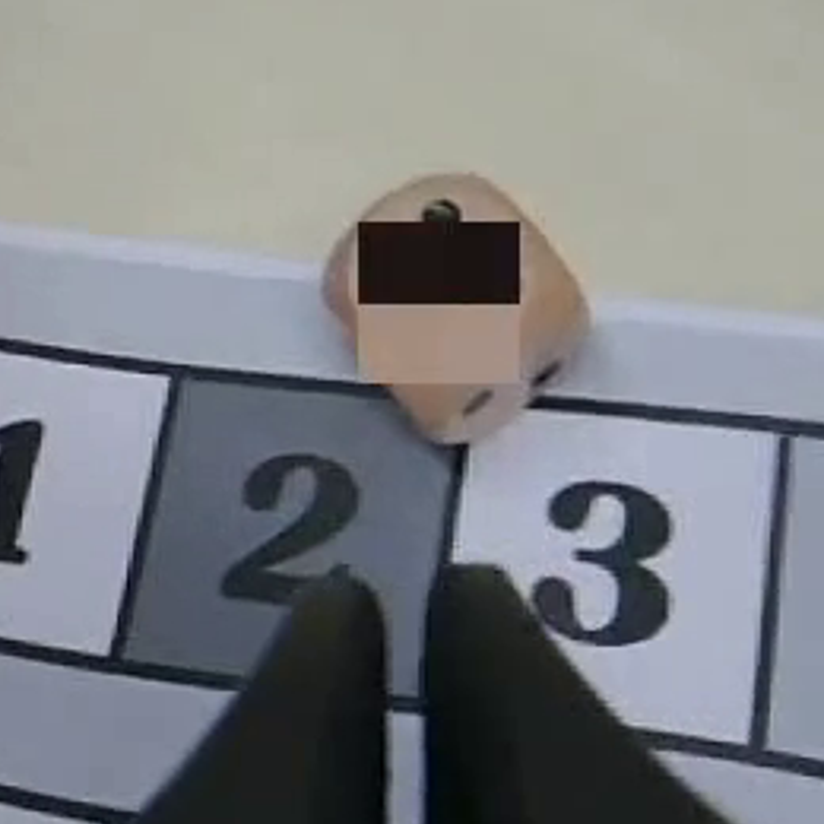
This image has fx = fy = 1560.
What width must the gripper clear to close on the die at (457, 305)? 3 cm.
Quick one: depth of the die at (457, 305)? 21 cm.
